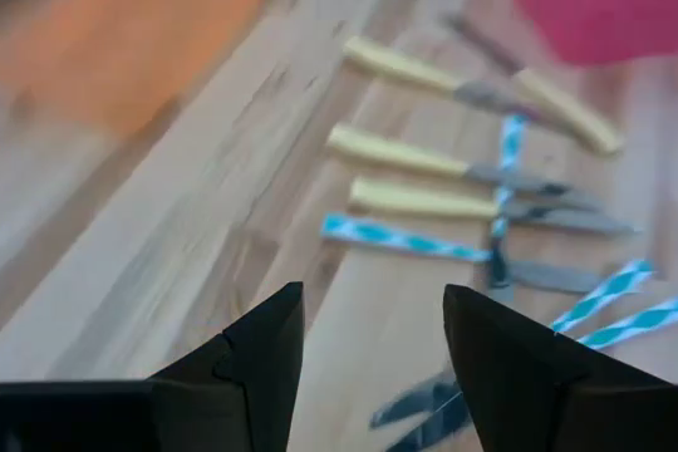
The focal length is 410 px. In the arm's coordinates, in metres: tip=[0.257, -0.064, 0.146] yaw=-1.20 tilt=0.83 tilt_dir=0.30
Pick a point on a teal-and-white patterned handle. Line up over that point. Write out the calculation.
Teal-and-white patterned handle: pixel (624, 281)
Spot straight below the gripper: (333, 380)
Error right in the picture: about 0.206 m
Error up in the picture: about 0.067 m
Picture right, in the arm's axes = (cos(yaw), sin(yaw)) = (cos(-1.20), sin(-1.20)) = (0.362, -0.932)
Picture up, in the arm's axes = (-sin(yaw), cos(yaw)) = (0.932, 0.362)
Move = error right * picture right + error up * picture up = 0.206 * (0.362, -0.932) + 0.067 * (0.932, 0.362) = (0.137, -0.168) m
New position = tip + move = (0.257, -0.064) + (0.137, -0.168) = (0.394, -0.232) m
Distance to move = sqrt(0.137^2 + (-0.168)^2) = 0.217 m
Lined up before moving (within 0.02 m)? 0.217 >= 0.02, so no
